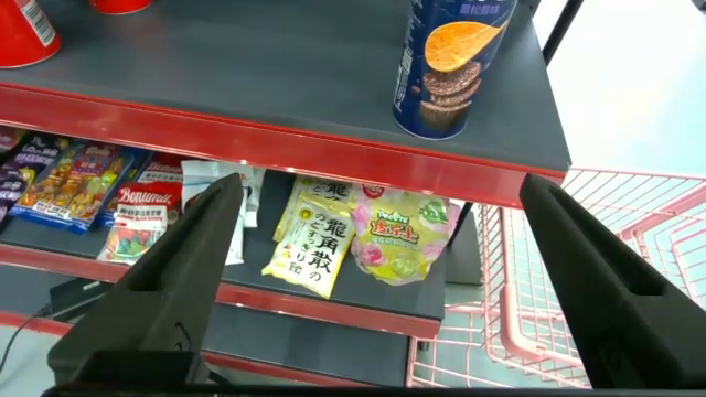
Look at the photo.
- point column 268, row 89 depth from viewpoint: 13.0 in.
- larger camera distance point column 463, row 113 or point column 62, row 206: Point column 62, row 206.
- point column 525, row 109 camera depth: 13.0 in.
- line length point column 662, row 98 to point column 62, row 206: 110.0 in.
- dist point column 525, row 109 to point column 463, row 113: 3.6 in.
